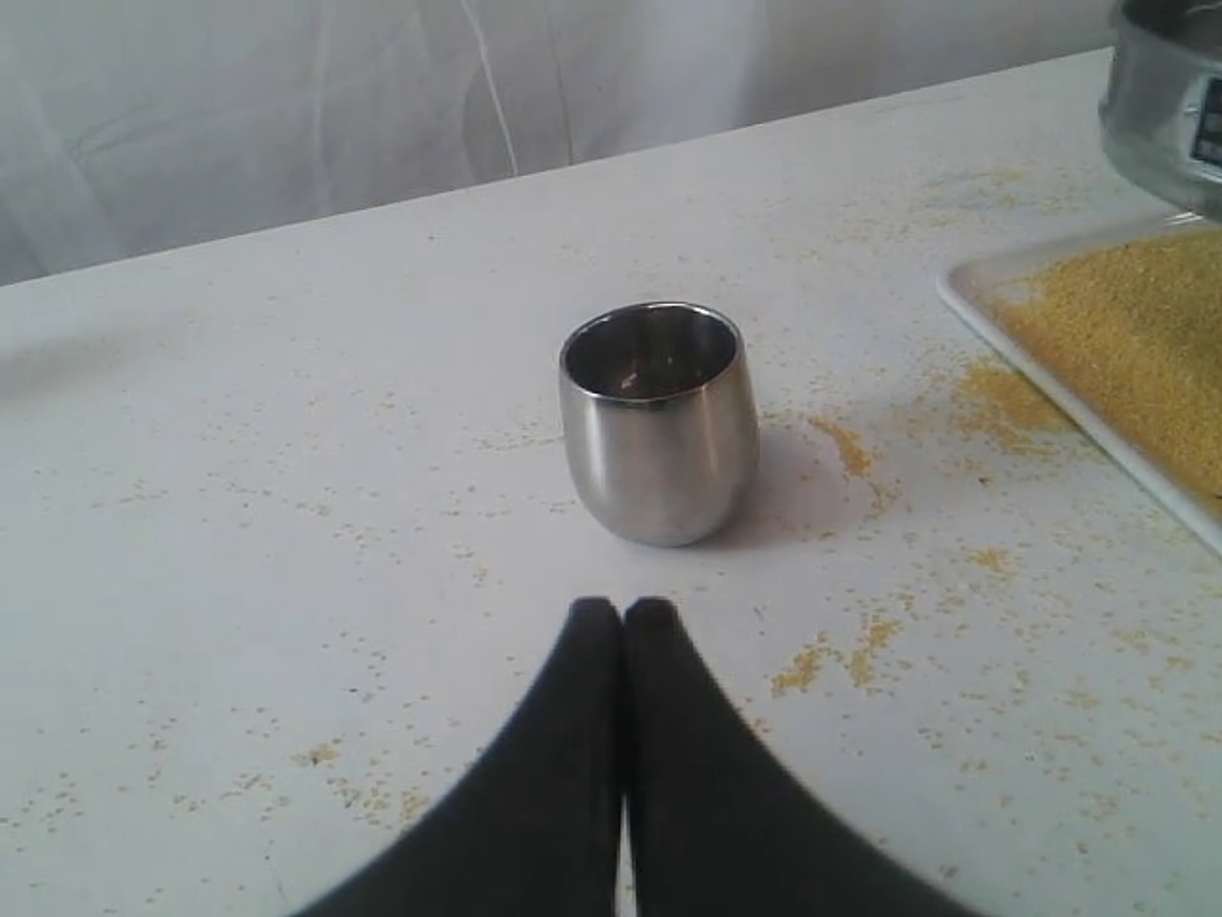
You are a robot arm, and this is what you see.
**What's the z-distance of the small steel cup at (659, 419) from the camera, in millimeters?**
The camera is 308 mm from the small steel cup at (659, 419).

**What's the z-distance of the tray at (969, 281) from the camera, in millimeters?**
The camera is 485 mm from the tray at (969, 281).

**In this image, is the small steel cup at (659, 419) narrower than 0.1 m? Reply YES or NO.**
YES

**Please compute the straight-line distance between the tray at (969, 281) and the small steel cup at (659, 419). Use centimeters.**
Somewhere around 25.4 cm.

